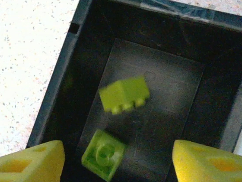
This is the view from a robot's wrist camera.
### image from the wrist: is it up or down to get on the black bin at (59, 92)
up

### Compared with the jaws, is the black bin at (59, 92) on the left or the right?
left

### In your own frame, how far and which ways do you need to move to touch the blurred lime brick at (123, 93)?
right: 0.5 centimetres, up: 0.0 centimetres, forward: 6.2 centimetres

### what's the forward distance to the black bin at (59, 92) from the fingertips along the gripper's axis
approx. 3.3 centimetres

